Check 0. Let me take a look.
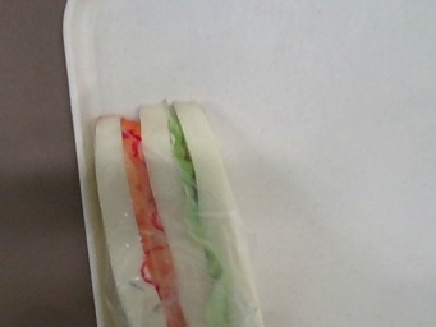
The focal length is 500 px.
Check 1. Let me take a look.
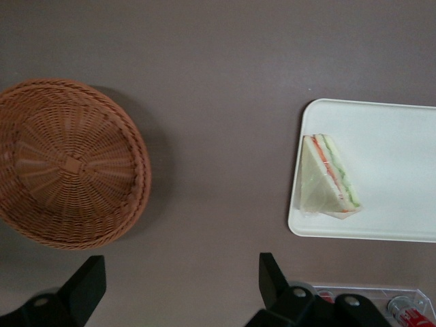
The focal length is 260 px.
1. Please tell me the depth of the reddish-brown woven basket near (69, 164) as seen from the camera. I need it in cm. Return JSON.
{"answer_cm": 47.1}
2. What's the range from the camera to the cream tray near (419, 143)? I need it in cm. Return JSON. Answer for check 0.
{"answer_cm": 23.0}
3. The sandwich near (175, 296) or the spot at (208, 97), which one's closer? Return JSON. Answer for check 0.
{"answer": "sandwich near (175, 296)"}
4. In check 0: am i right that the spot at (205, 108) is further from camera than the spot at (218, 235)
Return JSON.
{"answer": true}
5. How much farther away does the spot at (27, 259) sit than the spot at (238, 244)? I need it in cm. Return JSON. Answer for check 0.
{"answer_cm": 6.4}
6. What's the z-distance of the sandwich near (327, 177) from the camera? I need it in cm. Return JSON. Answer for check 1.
{"answer_cm": 42.5}
